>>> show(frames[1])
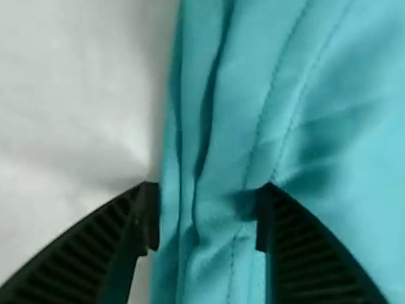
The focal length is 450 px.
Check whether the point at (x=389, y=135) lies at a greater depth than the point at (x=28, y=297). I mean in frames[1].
Yes.
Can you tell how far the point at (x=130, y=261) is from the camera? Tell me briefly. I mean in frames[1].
About 0.113m.
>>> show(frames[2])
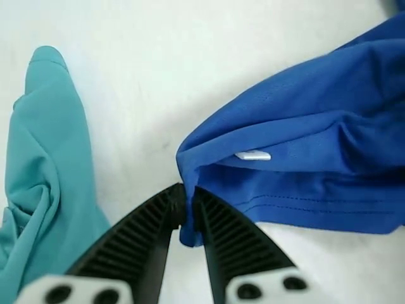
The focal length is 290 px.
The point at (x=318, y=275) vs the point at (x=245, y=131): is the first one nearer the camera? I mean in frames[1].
Yes.
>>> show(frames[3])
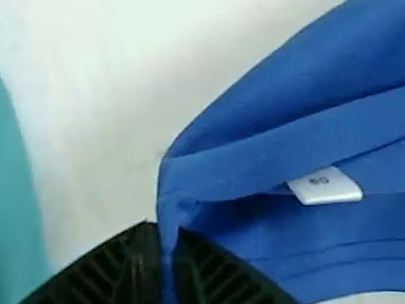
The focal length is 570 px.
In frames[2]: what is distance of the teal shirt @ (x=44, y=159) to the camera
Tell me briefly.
Somewhere near 0.184m.
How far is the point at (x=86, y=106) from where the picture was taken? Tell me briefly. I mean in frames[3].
Roughly 0.247m.
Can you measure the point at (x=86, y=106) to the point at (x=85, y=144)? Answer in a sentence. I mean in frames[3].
I get 0.016m.
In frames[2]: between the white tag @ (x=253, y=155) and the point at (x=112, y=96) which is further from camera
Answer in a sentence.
I think the point at (x=112, y=96).
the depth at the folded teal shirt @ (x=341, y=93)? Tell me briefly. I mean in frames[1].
Approximately 0.129m.
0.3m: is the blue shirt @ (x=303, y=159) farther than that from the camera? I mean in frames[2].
No.
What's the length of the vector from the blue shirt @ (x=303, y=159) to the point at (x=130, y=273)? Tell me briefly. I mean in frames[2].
Looks like 0.111m.
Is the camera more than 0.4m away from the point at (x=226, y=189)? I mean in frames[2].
No.
